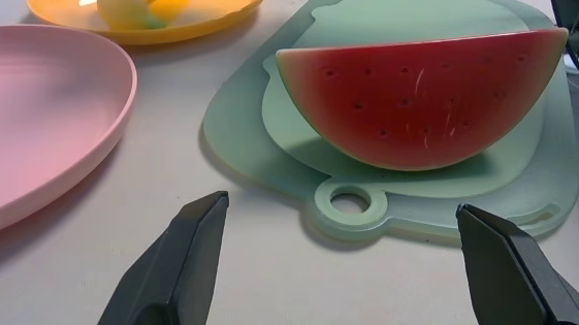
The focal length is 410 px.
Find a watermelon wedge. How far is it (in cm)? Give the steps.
Location: (417, 106)
Opposite edges: (302, 114), (538, 95)
Size in pixels = sqrt((538 - 302)^2 + (114 - 95)^2) = 237 px
True size: about 11.1 cm
Depth = focal length * true size / size in pixels = 410 * 11.1 / 237 = 19.2 cm
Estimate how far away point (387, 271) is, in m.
0.17
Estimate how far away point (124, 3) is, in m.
0.30
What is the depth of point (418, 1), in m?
0.39
